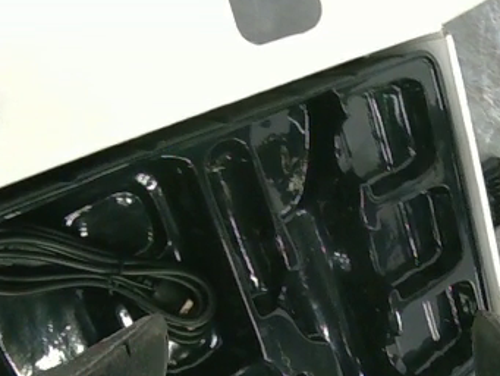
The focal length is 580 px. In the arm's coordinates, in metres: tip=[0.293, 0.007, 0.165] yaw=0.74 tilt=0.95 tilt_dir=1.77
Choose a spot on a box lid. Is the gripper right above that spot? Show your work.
Box lid: pixel (25, 37)
Where the gripper would land: (151, 270)
Gap right in the picture ≈ -0.051 m
Gap up in the picture ≈ 0.085 m
Picture right, in the arm's axes = (cos(yaw), sin(yaw)) = (cos(0.74), sin(0.74)) = (0.738, 0.674)
Picture up, in the arm's axes = (-sin(yaw), cos(yaw)) = (-0.674, 0.738)
Move = gap right × picture right + gap up × picture up = -0.051 × (0.738, 0.674) + 0.085 × (-0.674, 0.738) = (-0.095, 0.028) m
Target = tip + move = (0.293, 0.007) + (-0.095, 0.028) = (0.198, 0.035) m
Distance to move = √((-0.095)² + 0.028²) = 0.099 m
Lined up (within 0.02 m)? 0.099 ≥ 0.02, so no
